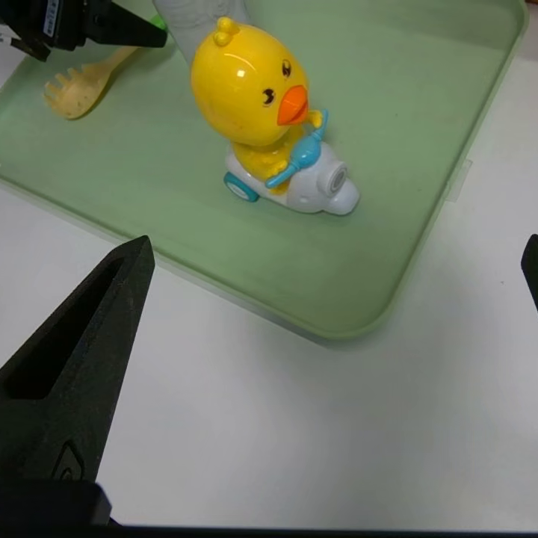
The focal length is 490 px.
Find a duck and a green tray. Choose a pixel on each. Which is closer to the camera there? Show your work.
Duck: pixel (249, 77), depth ~ 21.8 cm
Green tray: pixel (405, 58), depth ~ 33.4 cm
Compare the depths: 21.8 < 33.4
Closer to the camera: duck
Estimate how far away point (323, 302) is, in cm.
28.6
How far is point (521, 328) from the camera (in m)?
0.256
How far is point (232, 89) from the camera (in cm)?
22.0
